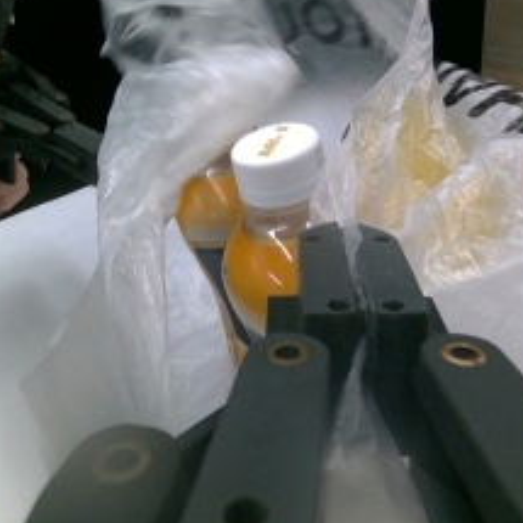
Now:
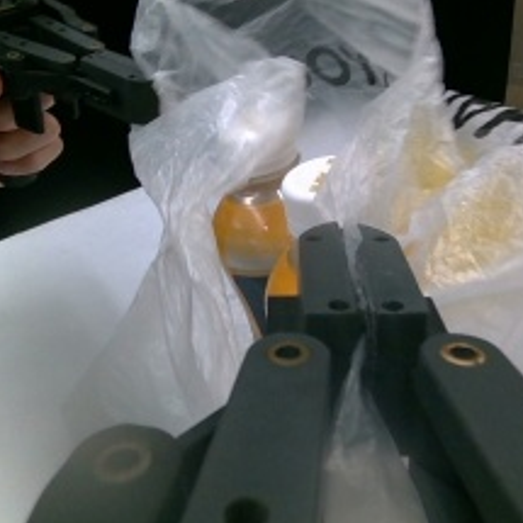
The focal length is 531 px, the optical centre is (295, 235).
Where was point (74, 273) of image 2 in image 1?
[45, 261]
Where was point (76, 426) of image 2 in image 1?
[47, 408]
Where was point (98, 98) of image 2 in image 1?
moved
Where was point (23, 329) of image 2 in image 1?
out of view
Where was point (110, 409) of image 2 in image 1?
[81, 390]
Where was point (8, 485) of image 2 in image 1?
out of view
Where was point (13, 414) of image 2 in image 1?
out of view
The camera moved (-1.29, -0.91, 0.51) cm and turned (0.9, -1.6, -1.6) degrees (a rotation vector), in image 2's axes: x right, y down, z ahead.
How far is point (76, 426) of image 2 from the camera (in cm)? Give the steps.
Match in image 1: (47, 408)
Lens distortion: small
Without the rotation = (47, 408) rotated by (-0.9, 1.6, 1.6) degrees = (59, 408)
Parallax in y = 408 - 426 = -18 px
Pixels from centre = 408 - 235 = 173 px
Depth = (focal length * move down - pixels from centre * move ahead) / parallax = (531 * (-0.91) - 173 * 0.51) / (-18) = (-483.21 - 88.23) / (-18) = -571.44 / (-18) = 31.7 cm
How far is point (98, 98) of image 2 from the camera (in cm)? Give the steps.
Match in image 1: it moved, so can't triangulate
Estimated depth ~ 25.3 cm
